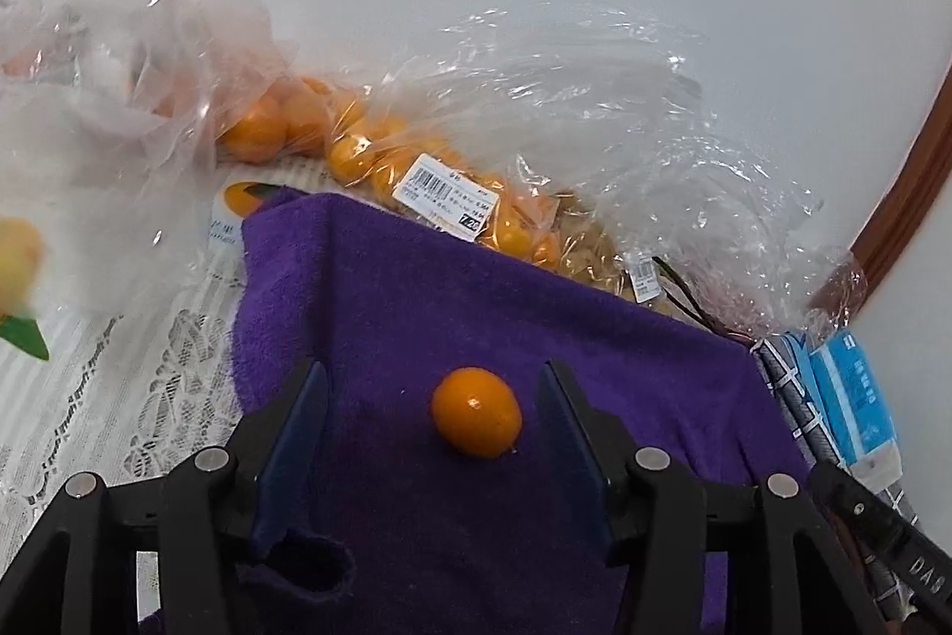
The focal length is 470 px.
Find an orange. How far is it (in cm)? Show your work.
Pixel: (475, 409)
Endpoints: (451, 443), (504, 381)
Size in the image = √((504 - 451)² + (443 - 381)²) = 82 px
True size ≈ 3.0 cm
Depth = focal length × true size / size in the image = 470 × 3.0 / 82 = 17.2 cm
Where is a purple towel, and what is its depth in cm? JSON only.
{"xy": [475, 598], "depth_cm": 12.3}
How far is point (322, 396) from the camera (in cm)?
11.0
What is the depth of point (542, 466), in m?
0.18
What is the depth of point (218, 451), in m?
0.08
